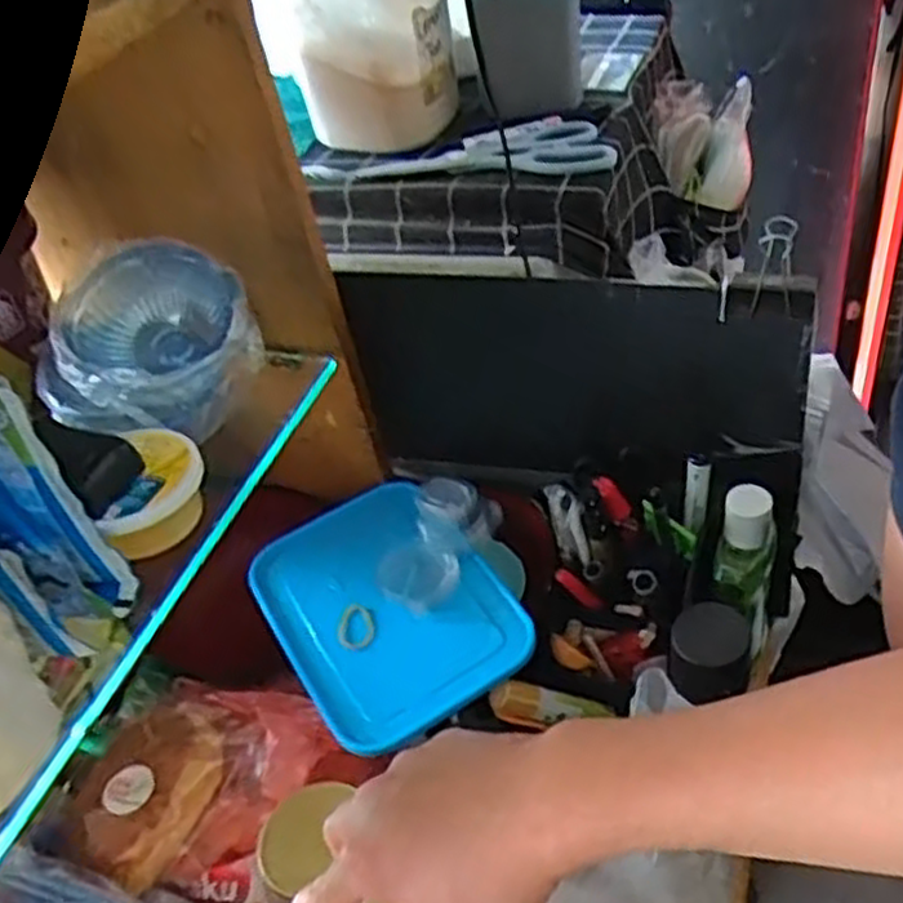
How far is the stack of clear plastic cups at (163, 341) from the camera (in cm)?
53.9
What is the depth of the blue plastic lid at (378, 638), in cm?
63.3
